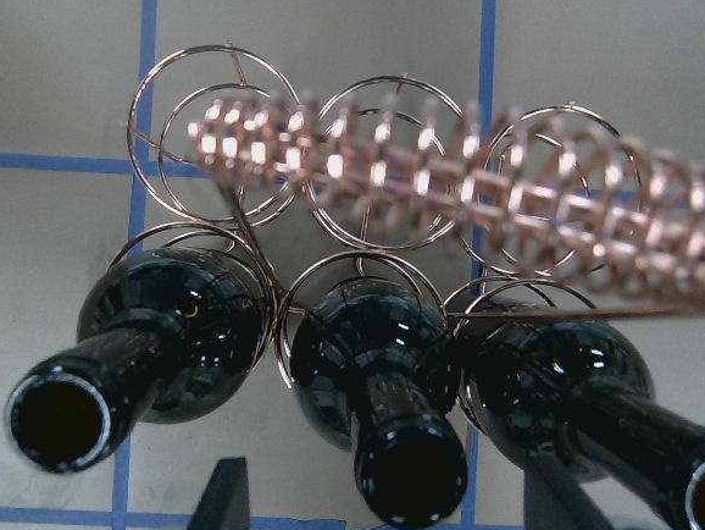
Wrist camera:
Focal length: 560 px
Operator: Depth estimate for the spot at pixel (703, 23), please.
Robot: 16.0 inches
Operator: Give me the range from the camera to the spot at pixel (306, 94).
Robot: 15.3 inches
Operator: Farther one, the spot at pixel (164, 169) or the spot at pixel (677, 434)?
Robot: The spot at pixel (164, 169)
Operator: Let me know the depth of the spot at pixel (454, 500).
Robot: 5.4 inches
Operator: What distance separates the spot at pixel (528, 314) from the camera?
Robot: 9.8 inches
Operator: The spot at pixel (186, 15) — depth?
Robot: 15.1 inches
